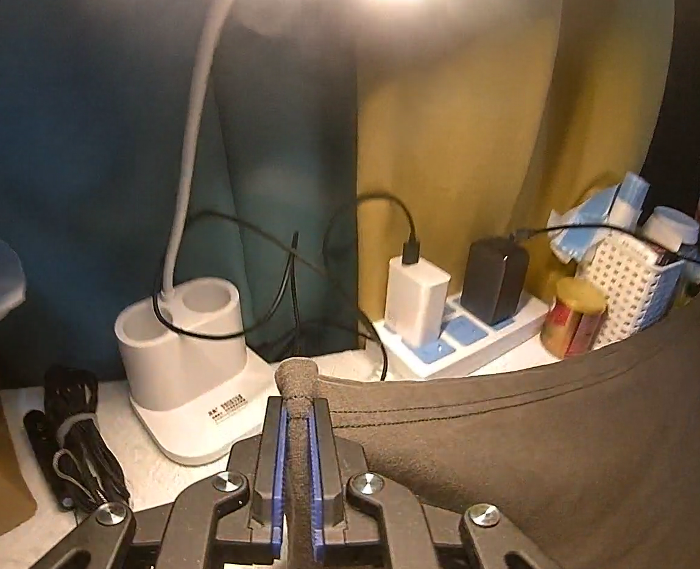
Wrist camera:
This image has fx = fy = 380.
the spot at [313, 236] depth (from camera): 26.4 cm
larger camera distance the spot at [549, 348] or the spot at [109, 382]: The spot at [549, 348]
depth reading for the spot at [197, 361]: 22.4 cm
